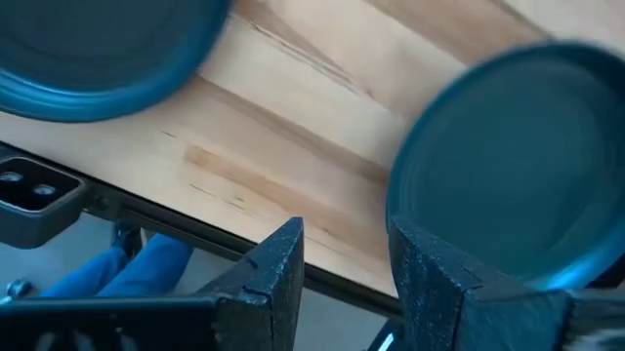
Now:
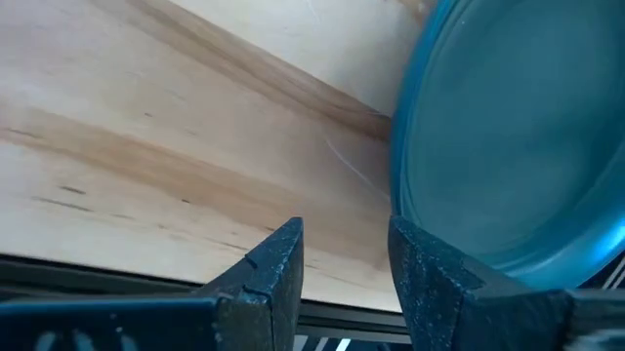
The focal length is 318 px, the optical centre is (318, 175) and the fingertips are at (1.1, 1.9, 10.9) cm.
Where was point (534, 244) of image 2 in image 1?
[520, 270]
